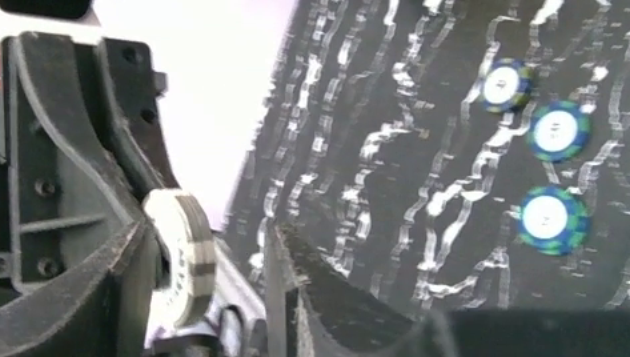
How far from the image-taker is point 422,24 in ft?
1.73

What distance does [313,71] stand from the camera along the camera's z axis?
667mm

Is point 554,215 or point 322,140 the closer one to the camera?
point 554,215

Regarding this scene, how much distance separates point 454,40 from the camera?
488 millimetres

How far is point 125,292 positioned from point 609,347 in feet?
0.26

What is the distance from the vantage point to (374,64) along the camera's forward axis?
573 millimetres

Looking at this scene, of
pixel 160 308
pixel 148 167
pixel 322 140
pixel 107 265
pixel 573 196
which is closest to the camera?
pixel 107 265

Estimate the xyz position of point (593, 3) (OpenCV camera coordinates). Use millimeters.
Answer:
(176, -113, 392)

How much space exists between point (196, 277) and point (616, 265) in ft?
0.92

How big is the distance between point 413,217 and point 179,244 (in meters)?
0.35

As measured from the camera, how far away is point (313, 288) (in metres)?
0.10

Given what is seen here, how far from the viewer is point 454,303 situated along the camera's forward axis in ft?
1.43

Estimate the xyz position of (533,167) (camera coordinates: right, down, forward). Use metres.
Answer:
(0.142, -0.008, 0.404)

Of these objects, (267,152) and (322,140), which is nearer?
(322,140)

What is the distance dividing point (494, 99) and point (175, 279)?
33.6 centimetres

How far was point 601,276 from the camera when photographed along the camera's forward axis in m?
0.35

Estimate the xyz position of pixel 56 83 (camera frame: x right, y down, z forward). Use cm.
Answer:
(-9.5, -3.5, 20.0)

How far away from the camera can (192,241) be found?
152mm

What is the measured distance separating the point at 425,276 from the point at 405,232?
1.70 inches

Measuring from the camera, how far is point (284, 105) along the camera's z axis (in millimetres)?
707

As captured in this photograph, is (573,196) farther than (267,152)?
No

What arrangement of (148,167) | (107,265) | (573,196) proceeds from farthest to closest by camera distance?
1. (573,196)
2. (148,167)
3. (107,265)

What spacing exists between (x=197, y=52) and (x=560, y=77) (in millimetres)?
459
